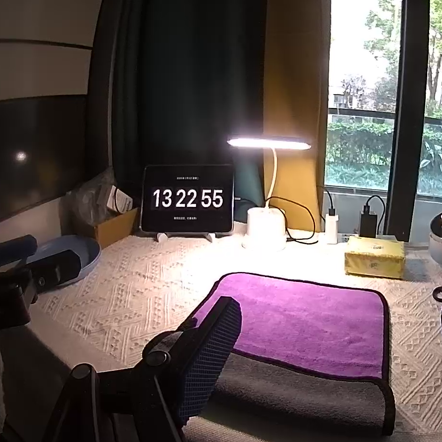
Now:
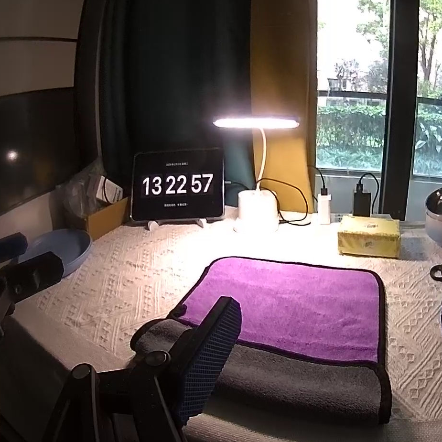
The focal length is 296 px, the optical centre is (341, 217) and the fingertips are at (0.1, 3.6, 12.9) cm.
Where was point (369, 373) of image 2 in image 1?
[374, 388]
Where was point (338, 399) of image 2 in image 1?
[344, 412]
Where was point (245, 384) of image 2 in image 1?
[256, 397]
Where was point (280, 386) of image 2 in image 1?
[290, 399]
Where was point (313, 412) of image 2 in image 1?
[319, 423]
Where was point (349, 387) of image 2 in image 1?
[354, 401]
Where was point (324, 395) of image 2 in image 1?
[331, 408]
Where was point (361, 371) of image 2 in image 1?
[366, 387]
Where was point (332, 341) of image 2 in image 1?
[338, 357]
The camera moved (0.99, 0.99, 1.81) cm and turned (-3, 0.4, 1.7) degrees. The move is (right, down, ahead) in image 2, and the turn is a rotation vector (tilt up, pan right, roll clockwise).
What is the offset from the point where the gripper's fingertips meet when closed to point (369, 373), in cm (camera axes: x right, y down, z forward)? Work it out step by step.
Match in image 1: (374, 388)
Lens distortion: too large to triangulate
Depth by eye ≈ 27.9 cm
Right of the camera ≈ 2.9 cm
Down from the camera ≈ 16.5 cm
Offset = (right, down, depth) − fingertips = (2.9, 16.5, 27.9) − (0.1, 3.6, 12.9) = (2.8, 12.9, 15.0) cm
Between the fingers? no
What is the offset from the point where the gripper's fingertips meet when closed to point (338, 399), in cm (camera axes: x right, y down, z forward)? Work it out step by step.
Match in image 1: (344, 412)
Lens distortion: too large to triangulate
Depth by eye ≈ 24.0 cm
Right of the camera ≈ -0.3 cm
Down from the camera ≈ 17.2 cm
Offset = (right, down, depth) − fingertips = (-0.3, 17.2, 24.0) − (0.1, 3.6, 12.9) = (-0.4, 13.6, 11.1) cm
Between the fingers? no
